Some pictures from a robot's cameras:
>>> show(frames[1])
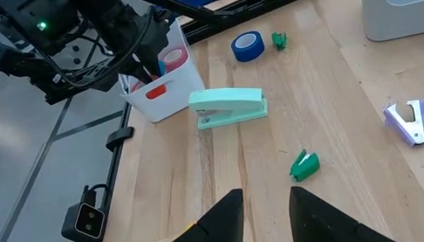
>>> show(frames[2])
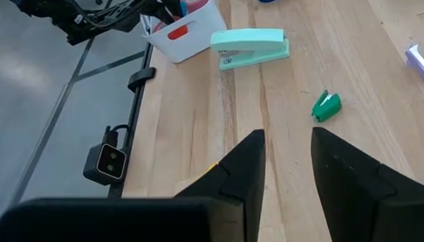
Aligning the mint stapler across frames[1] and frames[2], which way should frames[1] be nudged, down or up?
up

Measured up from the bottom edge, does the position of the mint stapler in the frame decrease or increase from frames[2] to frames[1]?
decrease

